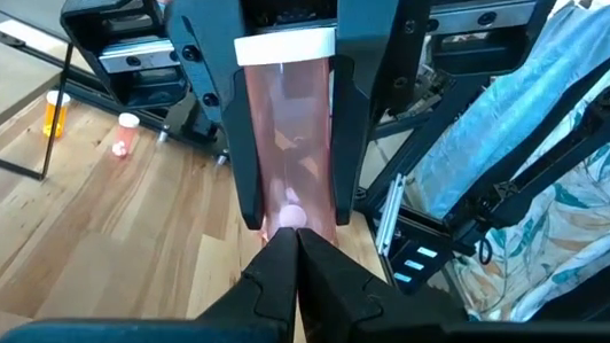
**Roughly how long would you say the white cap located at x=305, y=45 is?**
3.5 cm

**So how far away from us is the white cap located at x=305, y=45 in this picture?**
12.3 cm

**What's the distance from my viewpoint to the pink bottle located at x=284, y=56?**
12.2 cm

